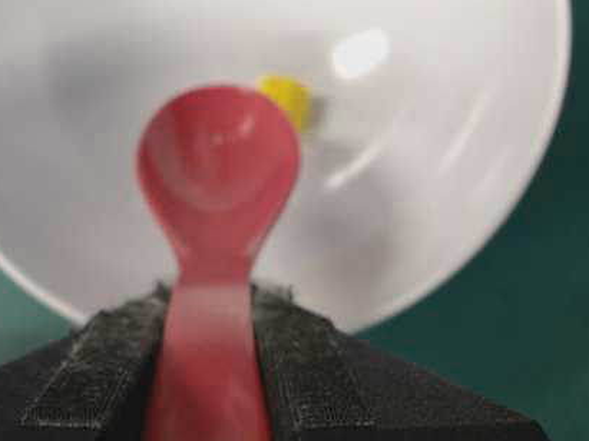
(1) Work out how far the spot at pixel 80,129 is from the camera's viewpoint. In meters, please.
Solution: Roughly 0.236 m.
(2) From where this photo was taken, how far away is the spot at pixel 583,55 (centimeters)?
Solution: Roughly 26.7 cm.
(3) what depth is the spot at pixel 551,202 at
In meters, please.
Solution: Roughly 0.262 m.
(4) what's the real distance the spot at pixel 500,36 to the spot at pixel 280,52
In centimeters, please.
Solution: Roughly 6.2 cm.
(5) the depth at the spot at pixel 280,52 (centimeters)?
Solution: Roughly 25.7 cm.
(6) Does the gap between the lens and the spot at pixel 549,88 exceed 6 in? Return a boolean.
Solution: True
